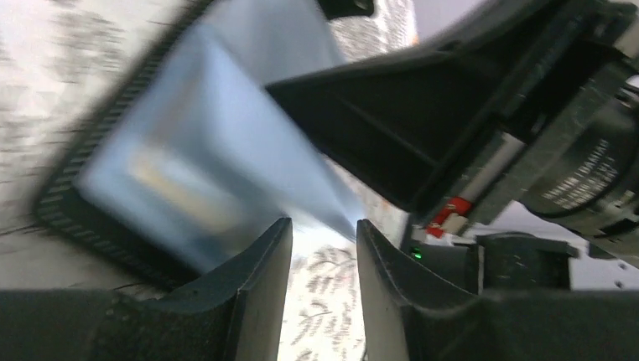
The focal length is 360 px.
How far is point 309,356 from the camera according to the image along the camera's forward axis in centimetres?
21.0

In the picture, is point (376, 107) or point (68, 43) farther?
point (376, 107)

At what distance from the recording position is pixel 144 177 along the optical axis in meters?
0.10

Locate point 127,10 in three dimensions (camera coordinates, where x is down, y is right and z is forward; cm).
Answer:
(-5.1, -5.8, 10.9)

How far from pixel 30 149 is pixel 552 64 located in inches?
5.96

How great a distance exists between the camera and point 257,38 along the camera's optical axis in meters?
0.16

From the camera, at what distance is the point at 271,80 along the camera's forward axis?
16.9 centimetres

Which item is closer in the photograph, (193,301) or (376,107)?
(193,301)

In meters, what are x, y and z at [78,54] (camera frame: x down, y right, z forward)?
(-0.034, -0.064, 0.097)

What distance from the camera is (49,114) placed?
0.09 meters

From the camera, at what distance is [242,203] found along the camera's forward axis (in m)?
0.13

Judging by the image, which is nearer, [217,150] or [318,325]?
[217,150]

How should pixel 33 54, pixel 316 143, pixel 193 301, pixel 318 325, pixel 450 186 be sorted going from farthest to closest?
1. pixel 318 325
2. pixel 316 143
3. pixel 450 186
4. pixel 33 54
5. pixel 193 301

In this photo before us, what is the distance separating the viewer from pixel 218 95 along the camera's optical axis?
0.12 meters

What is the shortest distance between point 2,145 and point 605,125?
0.597 ft

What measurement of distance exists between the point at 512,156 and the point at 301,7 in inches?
5.23

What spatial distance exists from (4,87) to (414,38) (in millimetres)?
449

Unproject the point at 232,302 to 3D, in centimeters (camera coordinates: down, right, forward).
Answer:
(2.2, -1.6, 6.6)

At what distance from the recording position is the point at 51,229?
0.09 m

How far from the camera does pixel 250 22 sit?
0.519 feet

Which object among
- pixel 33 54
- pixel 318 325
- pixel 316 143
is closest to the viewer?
pixel 33 54

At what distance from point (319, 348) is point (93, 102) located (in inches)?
7.20

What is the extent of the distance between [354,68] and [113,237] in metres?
0.10
